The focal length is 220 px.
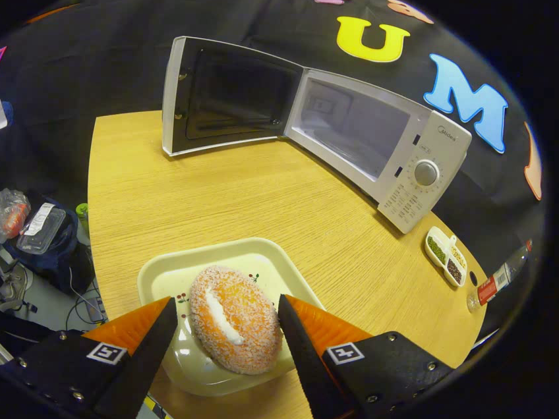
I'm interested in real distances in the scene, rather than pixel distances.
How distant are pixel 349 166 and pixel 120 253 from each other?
0.428 m

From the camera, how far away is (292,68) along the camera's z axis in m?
0.373

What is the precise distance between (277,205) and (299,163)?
182 millimetres

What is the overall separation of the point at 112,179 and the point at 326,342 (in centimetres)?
33.0

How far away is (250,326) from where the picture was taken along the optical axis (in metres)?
0.121

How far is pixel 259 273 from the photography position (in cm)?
20.9

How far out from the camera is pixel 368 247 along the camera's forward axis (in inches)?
11.88

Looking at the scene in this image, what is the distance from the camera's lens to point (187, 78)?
228 mm

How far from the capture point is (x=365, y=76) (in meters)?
0.610

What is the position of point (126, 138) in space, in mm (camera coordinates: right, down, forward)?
(-306, -176, 327)

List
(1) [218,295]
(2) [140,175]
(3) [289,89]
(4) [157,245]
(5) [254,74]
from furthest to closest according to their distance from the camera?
(3) [289,89]
(5) [254,74]
(2) [140,175]
(4) [157,245]
(1) [218,295]

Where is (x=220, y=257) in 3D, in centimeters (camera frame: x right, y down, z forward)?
(-5.9, 5.7, 20.3)

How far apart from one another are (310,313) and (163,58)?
4.439ft

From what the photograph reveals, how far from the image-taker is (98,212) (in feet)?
0.606

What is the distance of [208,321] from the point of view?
11.8cm

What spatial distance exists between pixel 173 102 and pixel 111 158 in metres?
0.158

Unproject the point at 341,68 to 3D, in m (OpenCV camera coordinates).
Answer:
(0.298, -0.634, 0.654)

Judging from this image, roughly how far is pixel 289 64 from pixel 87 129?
105.4 cm

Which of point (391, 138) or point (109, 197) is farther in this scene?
point (391, 138)

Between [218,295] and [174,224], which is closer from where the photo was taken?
[218,295]

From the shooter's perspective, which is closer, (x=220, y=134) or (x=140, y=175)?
(x=140, y=175)

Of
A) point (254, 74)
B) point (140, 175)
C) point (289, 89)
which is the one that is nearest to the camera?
point (140, 175)

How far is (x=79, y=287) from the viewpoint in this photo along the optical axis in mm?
491
